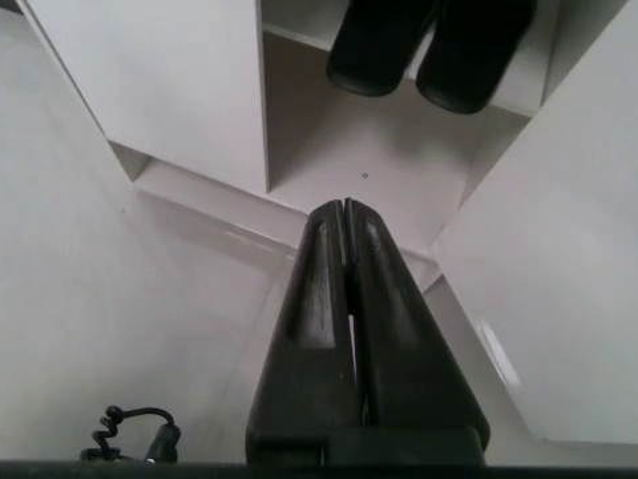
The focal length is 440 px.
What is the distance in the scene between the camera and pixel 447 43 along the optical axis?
426 millimetres

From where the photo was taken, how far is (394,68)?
0.439 meters

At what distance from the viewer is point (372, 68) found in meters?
0.440

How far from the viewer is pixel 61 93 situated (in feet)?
2.793

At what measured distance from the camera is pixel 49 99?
0.839m

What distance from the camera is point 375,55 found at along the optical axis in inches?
17.44
